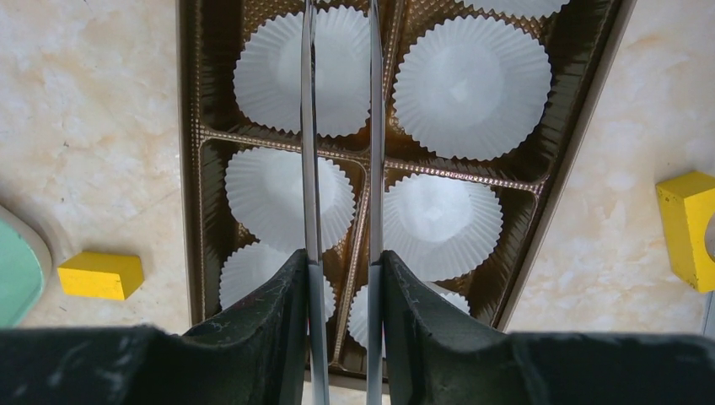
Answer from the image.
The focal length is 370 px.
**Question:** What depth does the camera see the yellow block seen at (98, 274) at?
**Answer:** approximately 27.2 cm

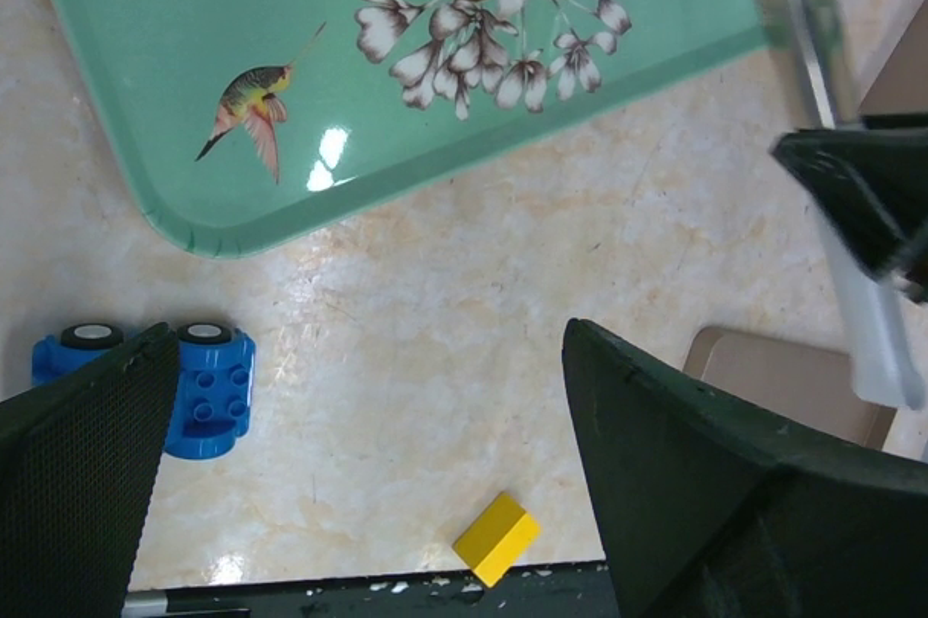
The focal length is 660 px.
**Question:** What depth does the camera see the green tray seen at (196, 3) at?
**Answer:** approximately 27.5 cm

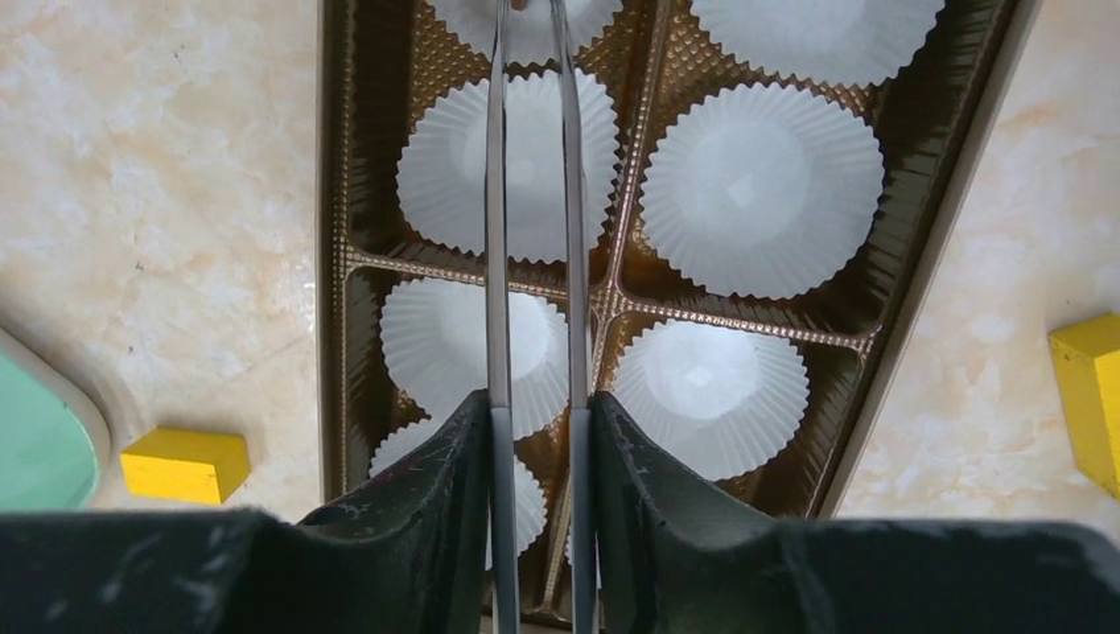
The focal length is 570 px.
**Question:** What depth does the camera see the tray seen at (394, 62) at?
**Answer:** approximately 20.6 cm

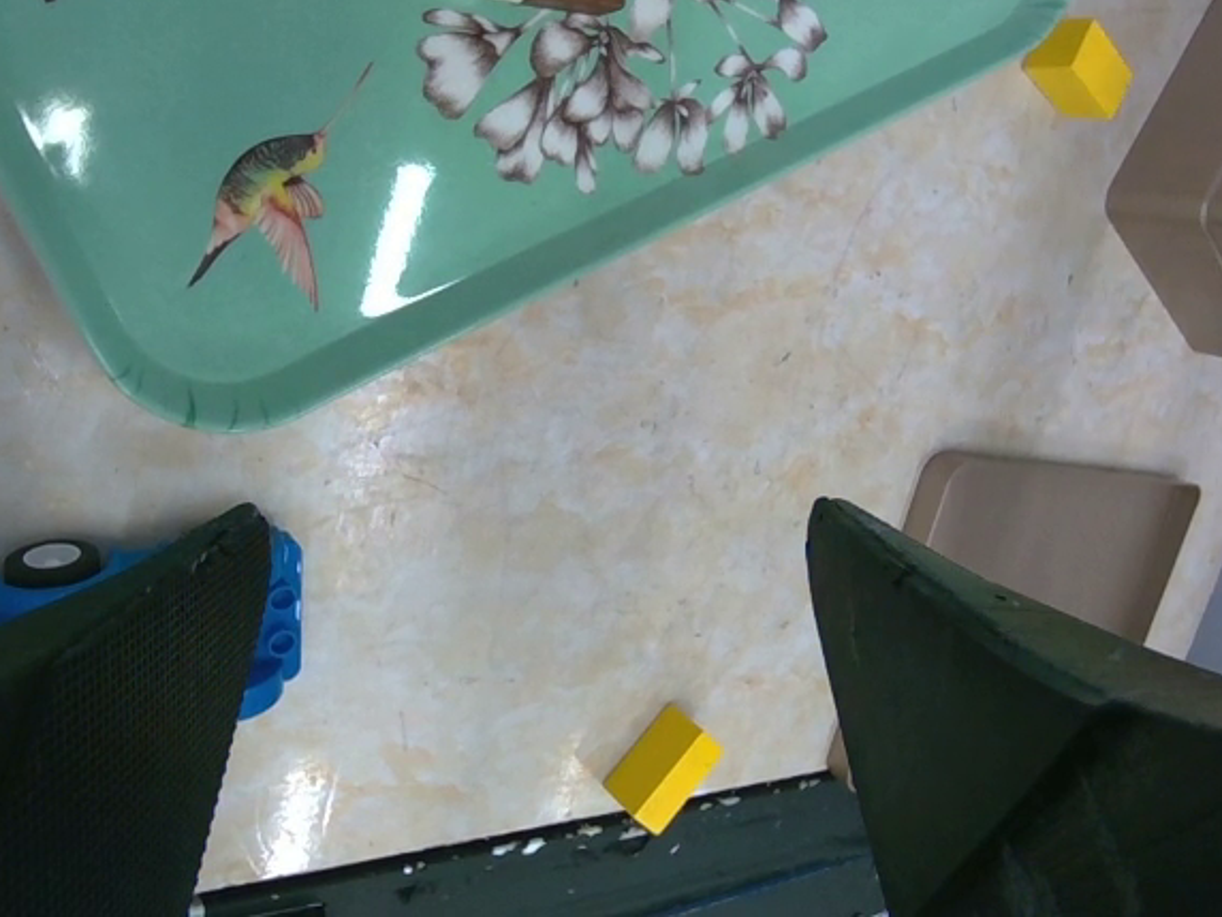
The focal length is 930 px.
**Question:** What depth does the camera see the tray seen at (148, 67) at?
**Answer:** approximately 24.7 cm

